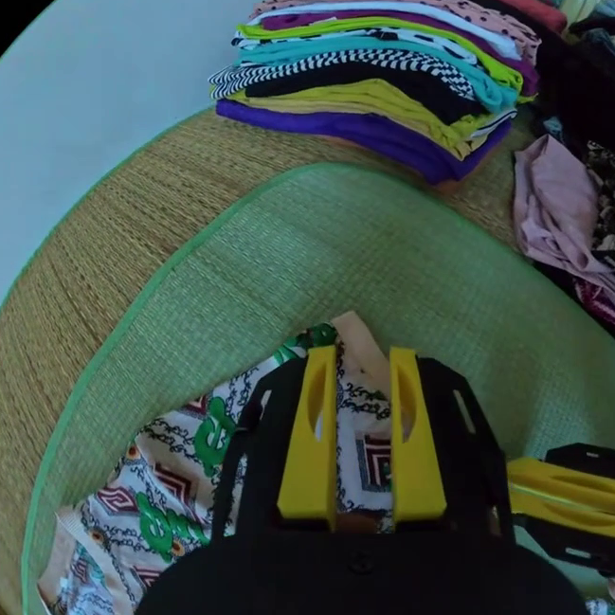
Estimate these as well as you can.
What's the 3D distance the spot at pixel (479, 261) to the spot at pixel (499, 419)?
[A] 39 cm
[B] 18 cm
B
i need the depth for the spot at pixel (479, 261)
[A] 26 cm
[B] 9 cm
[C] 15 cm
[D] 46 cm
A
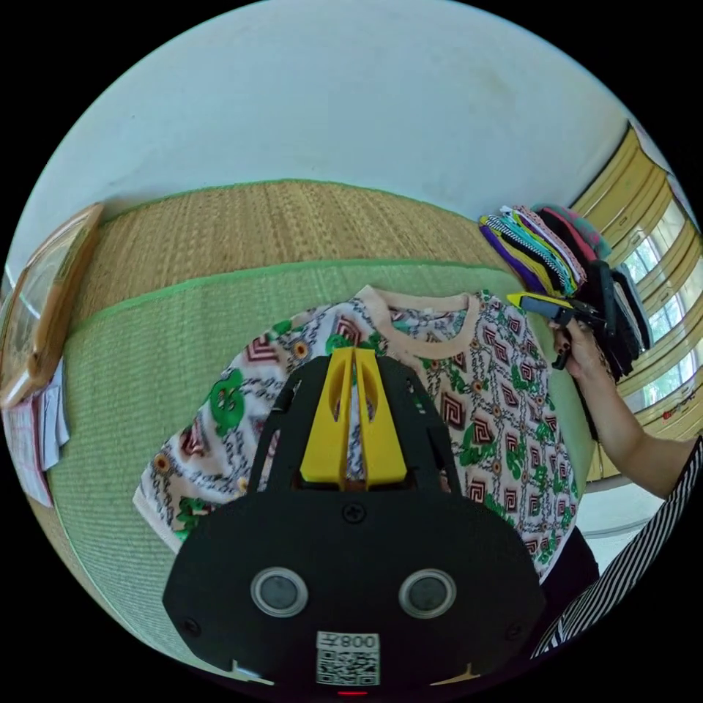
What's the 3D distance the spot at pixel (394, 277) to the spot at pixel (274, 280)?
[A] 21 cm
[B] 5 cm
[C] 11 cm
A
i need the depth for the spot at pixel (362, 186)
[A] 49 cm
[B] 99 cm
A
